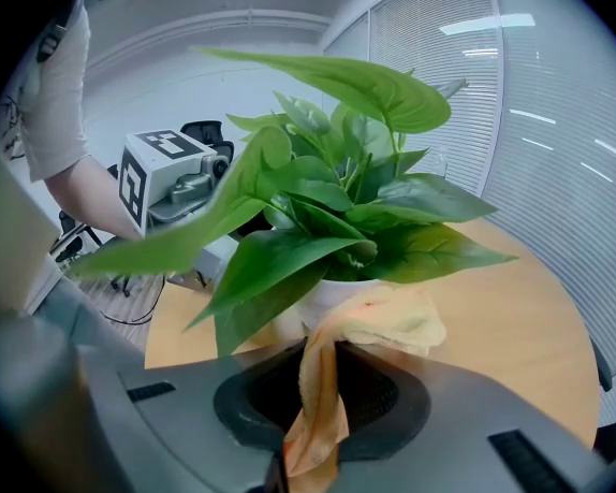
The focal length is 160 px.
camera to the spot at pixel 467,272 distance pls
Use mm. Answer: Approximately 207 millimeters.
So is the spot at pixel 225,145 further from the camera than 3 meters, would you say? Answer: No
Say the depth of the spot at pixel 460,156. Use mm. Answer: About 573 millimeters.
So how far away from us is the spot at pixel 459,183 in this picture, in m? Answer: I'd estimate 0.613 meters.
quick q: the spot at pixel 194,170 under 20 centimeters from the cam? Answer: Yes
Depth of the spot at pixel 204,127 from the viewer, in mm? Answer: 875 millimeters, roughly.
